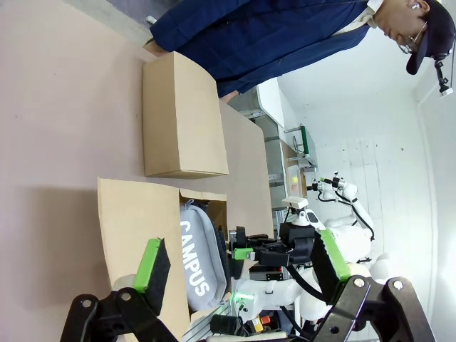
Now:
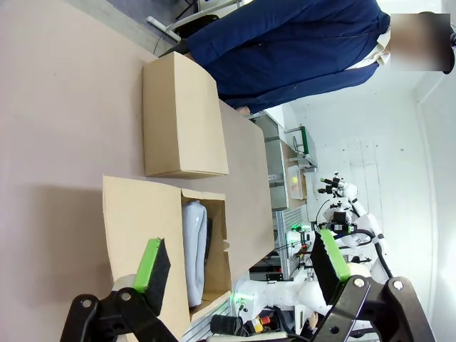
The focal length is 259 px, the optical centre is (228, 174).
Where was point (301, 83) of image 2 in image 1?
moved
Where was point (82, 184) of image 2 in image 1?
[81, 184]
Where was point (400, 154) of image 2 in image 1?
[400, 153]
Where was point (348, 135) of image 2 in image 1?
[348, 135]
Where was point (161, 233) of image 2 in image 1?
[160, 233]
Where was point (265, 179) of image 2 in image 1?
[265, 179]
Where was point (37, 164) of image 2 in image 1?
[36, 164]
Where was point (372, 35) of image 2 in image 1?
moved
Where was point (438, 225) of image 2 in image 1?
[438, 225]
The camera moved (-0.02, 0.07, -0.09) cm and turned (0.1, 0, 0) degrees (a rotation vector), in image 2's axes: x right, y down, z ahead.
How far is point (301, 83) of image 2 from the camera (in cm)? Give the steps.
Match in image 1: it moved, so can't triangulate
Depth ≈ 82.6 cm
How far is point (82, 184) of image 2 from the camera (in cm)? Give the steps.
Match in image 1: (81, 184)
Lens distortion: too large to triangulate
Depth ≈ 35.3 cm
